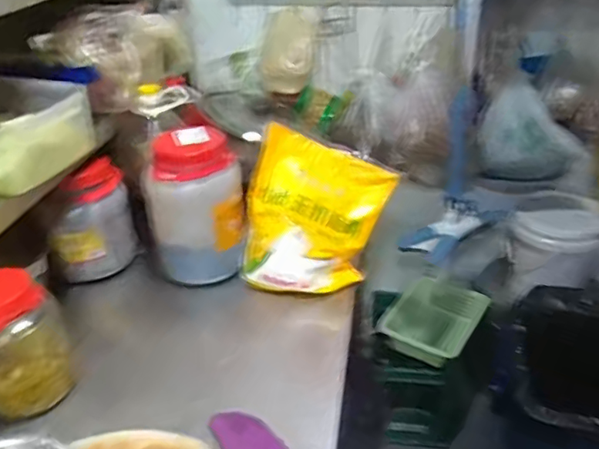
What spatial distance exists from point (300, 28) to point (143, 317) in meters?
0.782

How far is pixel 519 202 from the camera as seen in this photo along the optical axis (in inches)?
64.55

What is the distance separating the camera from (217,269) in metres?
1.110

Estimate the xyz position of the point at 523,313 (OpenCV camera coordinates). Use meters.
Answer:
(0.548, 0.216, 1.372)

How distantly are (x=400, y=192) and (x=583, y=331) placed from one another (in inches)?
22.18

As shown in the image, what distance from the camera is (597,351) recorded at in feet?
4.029

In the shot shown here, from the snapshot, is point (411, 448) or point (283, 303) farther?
point (411, 448)

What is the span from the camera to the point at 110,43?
1.016 metres

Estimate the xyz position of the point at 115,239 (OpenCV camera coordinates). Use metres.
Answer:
(-0.351, 0.028, 1.086)

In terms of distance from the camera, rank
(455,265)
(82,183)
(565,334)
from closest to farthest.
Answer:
(82,183), (565,334), (455,265)

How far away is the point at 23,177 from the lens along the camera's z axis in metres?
0.817

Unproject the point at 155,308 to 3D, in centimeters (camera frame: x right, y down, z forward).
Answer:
(-27.9, 16.2, 110.4)

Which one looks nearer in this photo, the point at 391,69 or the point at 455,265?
the point at 391,69

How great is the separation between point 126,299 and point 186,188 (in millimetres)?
247

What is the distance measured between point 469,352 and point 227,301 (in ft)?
2.285

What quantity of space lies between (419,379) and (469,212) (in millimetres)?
461

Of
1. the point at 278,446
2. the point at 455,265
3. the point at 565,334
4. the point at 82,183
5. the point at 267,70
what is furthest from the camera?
the point at 455,265

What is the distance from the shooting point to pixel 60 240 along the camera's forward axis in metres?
1.054

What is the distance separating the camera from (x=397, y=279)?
1.738m

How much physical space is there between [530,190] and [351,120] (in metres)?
0.614

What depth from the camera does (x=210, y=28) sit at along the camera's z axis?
154.5 cm

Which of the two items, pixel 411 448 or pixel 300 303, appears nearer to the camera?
pixel 300 303

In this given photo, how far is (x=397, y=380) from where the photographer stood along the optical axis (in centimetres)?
151.2
